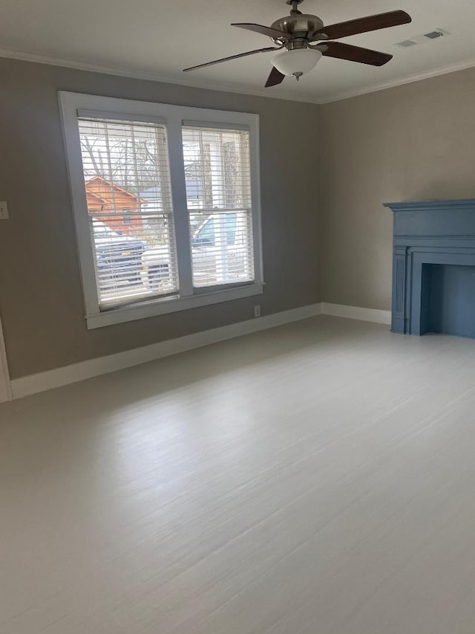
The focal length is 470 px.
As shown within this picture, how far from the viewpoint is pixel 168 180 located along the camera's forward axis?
4270 millimetres

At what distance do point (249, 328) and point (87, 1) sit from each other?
10.9 ft

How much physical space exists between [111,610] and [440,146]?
4.64 m

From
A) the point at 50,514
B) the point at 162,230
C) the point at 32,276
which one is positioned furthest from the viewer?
the point at 162,230

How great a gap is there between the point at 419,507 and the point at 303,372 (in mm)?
1851

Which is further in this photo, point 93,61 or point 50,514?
point 93,61

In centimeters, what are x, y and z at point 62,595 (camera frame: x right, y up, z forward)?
(-63, -101, 172)

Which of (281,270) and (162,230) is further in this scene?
(281,270)

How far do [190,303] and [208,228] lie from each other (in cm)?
76

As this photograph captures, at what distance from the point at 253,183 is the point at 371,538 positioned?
381 centimetres

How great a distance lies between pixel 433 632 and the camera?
1.50 meters

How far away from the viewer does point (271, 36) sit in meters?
2.52

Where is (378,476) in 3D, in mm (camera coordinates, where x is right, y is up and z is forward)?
(707, -797, 2365)

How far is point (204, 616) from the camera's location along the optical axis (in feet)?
5.26

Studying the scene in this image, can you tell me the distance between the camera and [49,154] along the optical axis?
141 inches

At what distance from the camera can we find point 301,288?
575 cm

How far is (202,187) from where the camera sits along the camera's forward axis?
454 centimetres

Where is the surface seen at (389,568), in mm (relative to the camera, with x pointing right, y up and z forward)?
(568, -938, 1771)

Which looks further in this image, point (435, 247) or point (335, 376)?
point (435, 247)

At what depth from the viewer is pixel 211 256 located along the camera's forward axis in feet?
15.5

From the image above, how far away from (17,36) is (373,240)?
3.84m

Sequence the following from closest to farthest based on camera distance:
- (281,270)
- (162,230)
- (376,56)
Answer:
1. (376,56)
2. (162,230)
3. (281,270)

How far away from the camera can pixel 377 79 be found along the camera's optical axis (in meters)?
4.66
